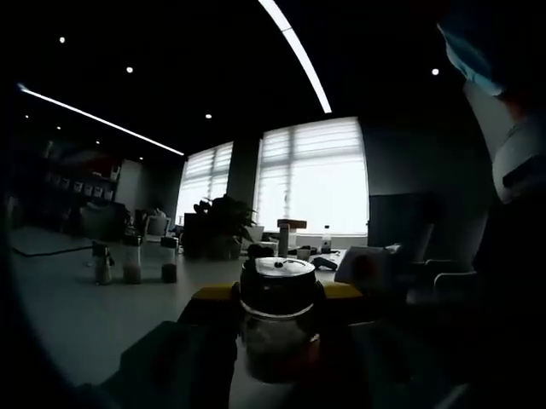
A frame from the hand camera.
Q1. The spot at pixel (316,156) is how far from the camera? I need it in metres. Number only.
A1. 2.57

Q2. How far is the spot at pixel (283,205) from me, looking through this camera? I need it in metres. Number only.
A2. 2.65

Q3. How far from the camera would you say the spot at pixel (299,244) is? I need it in metres. Number only.
A3. 2.37

